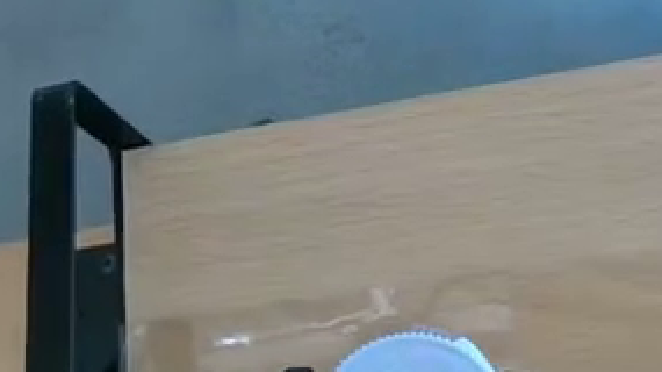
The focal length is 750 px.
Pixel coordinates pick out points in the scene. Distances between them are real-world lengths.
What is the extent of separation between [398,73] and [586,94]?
1.112 meters

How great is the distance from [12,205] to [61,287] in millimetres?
1300

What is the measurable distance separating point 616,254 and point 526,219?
22 mm

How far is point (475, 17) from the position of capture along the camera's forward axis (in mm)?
1300

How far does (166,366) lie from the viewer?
183 mm

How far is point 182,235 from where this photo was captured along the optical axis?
195 millimetres

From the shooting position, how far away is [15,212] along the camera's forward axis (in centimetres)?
135.0

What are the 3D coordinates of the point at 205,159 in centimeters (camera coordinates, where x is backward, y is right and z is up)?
(-20.2, -3.3, 0.7)

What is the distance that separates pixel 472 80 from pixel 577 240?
1113mm

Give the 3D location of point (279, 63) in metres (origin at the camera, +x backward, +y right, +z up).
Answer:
(-1.342, -0.087, 0.207)

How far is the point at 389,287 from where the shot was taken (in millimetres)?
179

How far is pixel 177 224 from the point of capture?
0.646ft

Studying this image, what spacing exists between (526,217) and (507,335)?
1.14 inches

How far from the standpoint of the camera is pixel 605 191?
0.177 m

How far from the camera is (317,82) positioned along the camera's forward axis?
1.312 metres

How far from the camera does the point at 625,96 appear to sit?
18.5 cm

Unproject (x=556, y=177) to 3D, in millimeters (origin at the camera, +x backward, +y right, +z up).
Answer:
(-181, 54, 2)

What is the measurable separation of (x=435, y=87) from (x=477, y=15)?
0.149 m
